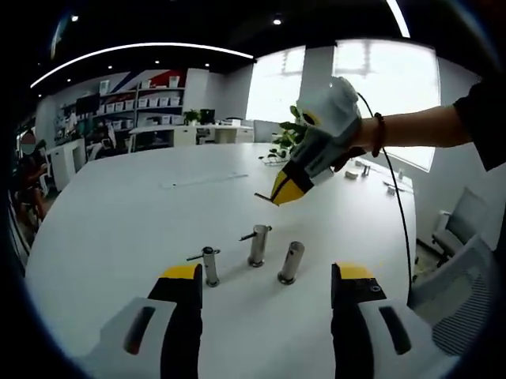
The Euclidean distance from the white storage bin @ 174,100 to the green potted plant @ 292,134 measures 4.93 m.
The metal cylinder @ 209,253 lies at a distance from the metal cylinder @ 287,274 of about 0.11 m.
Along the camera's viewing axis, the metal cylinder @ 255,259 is 0.23 m out.
